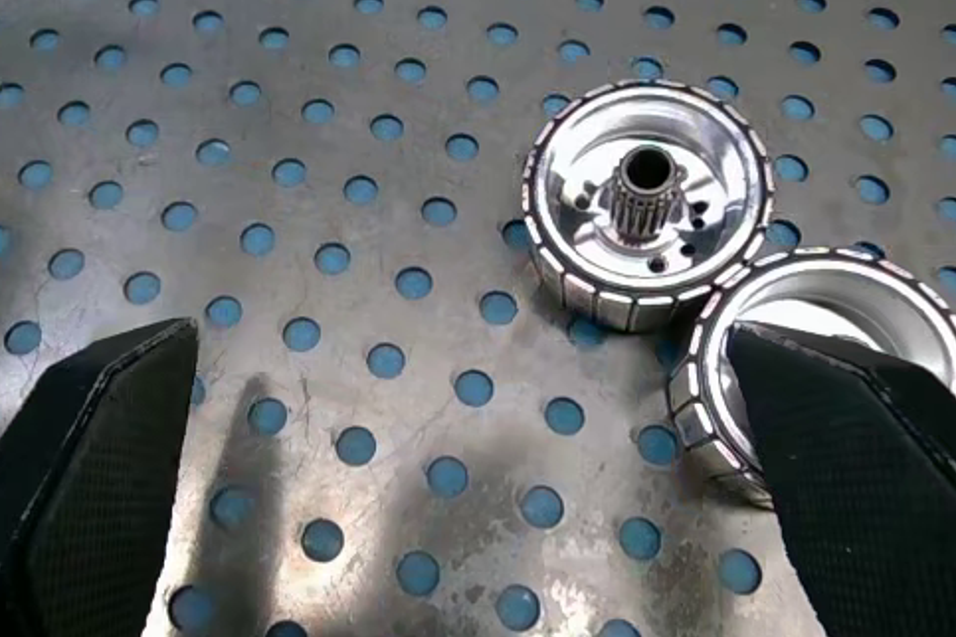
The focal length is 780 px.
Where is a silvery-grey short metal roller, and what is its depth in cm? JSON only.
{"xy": [648, 179], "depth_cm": 12.7}
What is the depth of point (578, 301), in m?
0.131
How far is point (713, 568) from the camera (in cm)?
11.6
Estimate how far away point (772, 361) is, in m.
0.093
